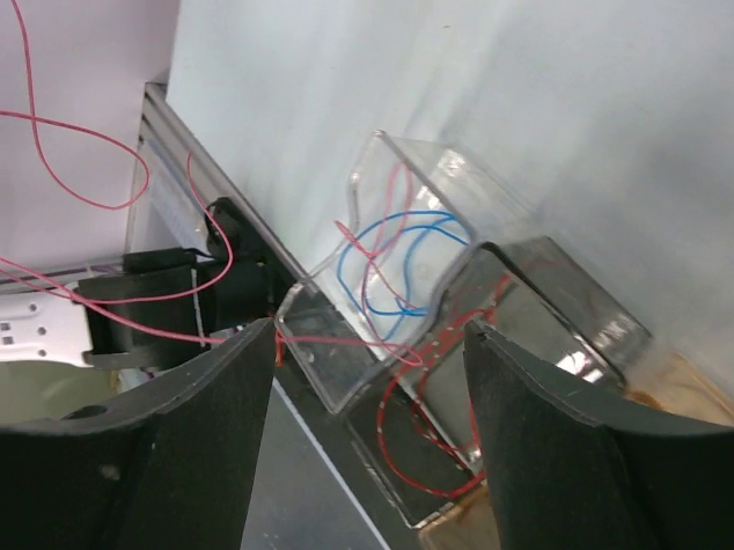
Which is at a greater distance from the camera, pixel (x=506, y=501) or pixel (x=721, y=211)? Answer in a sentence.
That's pixel (x=721, y=211).
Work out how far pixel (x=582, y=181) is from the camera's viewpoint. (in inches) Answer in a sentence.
I'd say 8.8 in.
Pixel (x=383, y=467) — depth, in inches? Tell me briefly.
Approximately 10.9 in.
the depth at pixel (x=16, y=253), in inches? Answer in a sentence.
The depth is 23.5 in.
